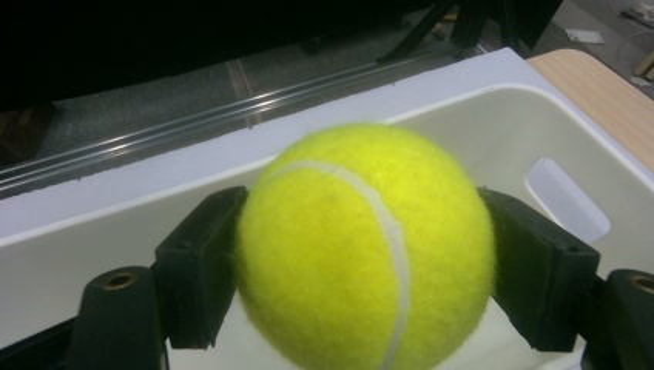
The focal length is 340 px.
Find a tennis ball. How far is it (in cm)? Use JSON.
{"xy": [364, 258], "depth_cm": 6.9}
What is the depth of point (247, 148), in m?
0.255
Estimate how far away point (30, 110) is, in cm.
106.7
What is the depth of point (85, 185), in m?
0.230
